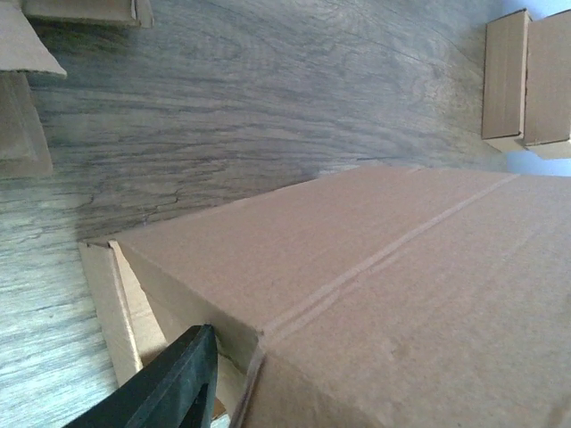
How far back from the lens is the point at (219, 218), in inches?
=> Around 6.8 in.
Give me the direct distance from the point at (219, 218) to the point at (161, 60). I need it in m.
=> Around 0.102 m.
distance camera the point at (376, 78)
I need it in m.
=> Around 0.340 m.
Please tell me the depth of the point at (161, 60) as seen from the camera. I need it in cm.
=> Around 19.8 cm.
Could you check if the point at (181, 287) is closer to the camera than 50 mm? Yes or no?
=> No.
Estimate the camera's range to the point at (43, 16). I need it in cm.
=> Around 14.7 cm.
